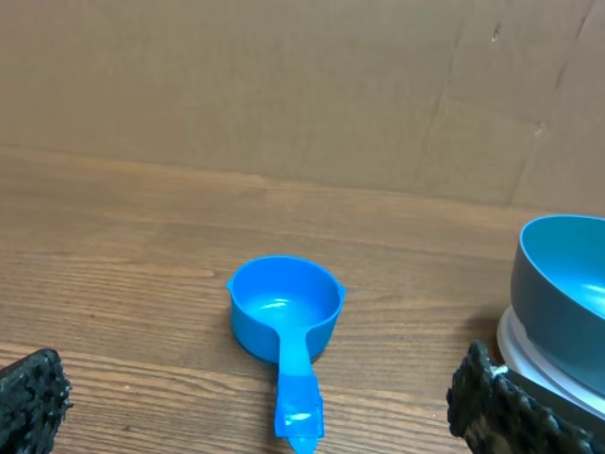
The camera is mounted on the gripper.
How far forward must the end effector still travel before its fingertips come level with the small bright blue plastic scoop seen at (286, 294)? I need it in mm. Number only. 229
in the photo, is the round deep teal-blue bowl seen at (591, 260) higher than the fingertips yes
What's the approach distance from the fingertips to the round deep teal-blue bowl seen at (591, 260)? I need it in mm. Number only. 227
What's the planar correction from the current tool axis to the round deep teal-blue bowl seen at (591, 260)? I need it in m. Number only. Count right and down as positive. (0.275, 0.104)
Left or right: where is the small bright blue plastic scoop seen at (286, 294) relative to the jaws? right
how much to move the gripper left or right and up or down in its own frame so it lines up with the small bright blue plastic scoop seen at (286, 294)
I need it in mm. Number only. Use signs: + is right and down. (17, 140)
